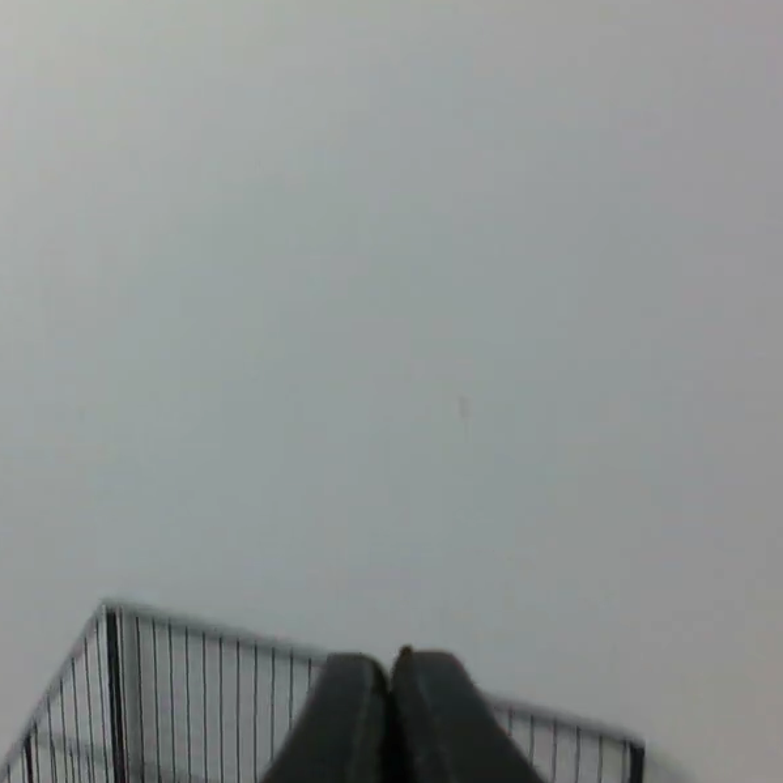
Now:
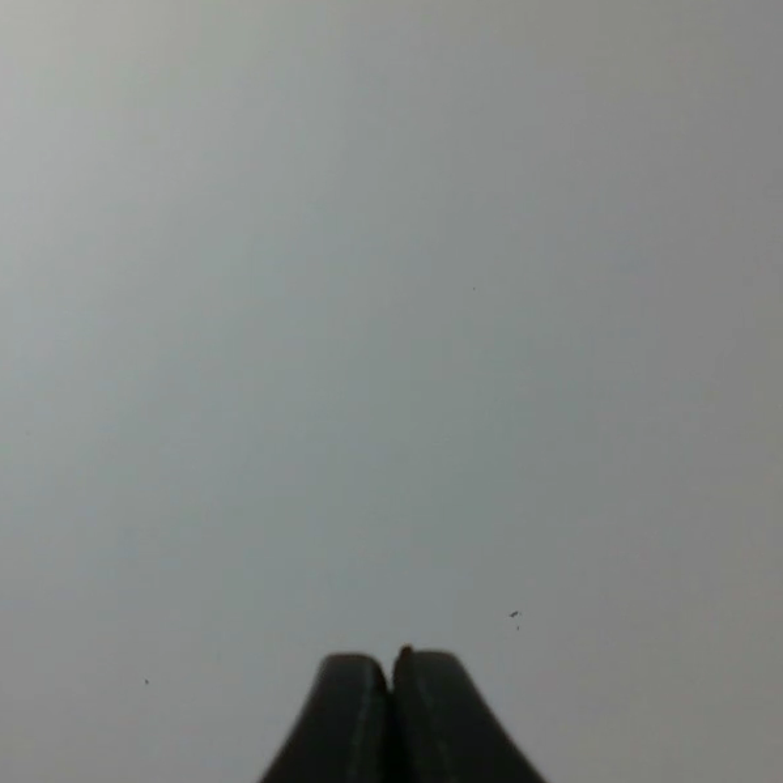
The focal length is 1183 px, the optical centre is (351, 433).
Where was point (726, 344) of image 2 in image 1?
[735, 164]
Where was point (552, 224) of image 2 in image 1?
out of view
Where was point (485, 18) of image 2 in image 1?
out of view
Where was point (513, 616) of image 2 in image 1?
[459, 419]
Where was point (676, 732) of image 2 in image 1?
[610, 551]
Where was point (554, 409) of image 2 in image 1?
[530, 209]
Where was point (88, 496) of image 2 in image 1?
out of view
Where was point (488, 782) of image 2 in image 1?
on the gripper
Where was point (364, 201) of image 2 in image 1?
out of view
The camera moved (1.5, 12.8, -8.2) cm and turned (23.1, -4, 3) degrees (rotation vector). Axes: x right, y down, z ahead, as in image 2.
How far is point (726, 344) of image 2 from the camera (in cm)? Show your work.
Match in image 1: (735, 164)
Lens distortion: small
Corrected for the turn = (735, 164) rotated by (-23.1, 4, -3) degrees = (822, 625)
Disparity in y = 625 − 344 = 281 px
Pixels from centre = 625 − 433 = 192 px
Depth = (focal length × move down − pixels from centre × move ahead) / disparity = (1183 × 12.8 − 192 × (-8.2)) / 281 = (15142.4 − (-1574.4)) / 281 = 16716.8 / 281 = 59.5 cm
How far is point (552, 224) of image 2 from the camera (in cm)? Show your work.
Match in image 1: out of view, so can't triangulate
Depth ≈ 63.6 cm
